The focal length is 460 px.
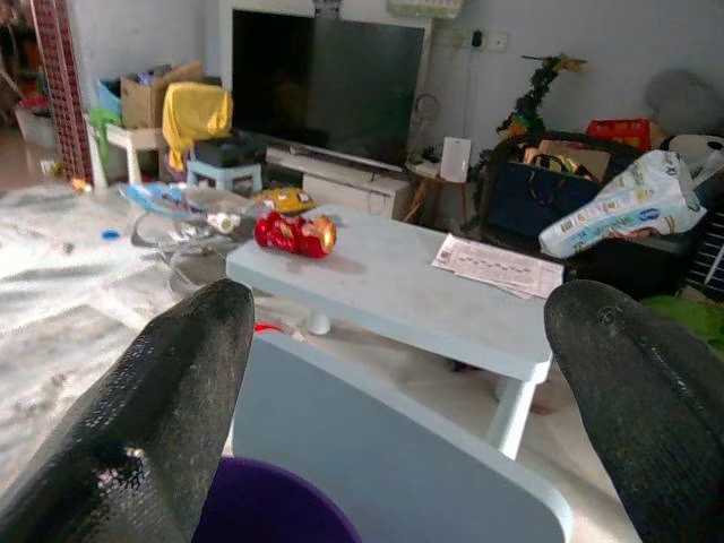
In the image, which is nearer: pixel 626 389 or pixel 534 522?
pixel 626 389

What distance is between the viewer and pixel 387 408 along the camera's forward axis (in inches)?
16.70

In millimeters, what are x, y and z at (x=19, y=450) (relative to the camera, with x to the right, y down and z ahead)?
(-782, 421, 1048)

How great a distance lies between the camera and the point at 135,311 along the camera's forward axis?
155.0cm

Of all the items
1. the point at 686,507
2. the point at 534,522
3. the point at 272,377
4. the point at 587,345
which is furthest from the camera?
the point at 272,377

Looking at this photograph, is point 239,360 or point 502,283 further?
point 502,283

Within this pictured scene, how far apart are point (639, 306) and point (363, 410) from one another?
382mm

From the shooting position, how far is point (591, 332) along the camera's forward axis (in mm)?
85

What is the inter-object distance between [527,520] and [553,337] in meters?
0.334

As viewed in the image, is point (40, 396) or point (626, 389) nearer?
point (626, 389)

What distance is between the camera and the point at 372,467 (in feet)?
1.450

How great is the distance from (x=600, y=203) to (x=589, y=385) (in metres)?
1.382

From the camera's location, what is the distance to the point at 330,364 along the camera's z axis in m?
0.469

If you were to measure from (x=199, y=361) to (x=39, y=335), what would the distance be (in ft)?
5.406

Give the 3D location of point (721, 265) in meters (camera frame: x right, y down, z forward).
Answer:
(1.288, -0.007, 1.630)

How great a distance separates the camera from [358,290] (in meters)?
0.969

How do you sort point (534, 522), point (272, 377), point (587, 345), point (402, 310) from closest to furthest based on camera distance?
1. point (587, 345)
2. point (534, 522)
3. point (272, 377)
4. point (402, 310)

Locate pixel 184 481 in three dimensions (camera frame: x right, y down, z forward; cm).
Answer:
(-2.5, 3.0, 6.4)

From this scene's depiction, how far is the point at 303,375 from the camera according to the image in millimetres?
471

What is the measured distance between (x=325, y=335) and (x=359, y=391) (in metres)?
1.123

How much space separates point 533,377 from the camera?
0.817 meters

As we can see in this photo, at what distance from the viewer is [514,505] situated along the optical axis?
36.9 cm

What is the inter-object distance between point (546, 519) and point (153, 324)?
380 mm
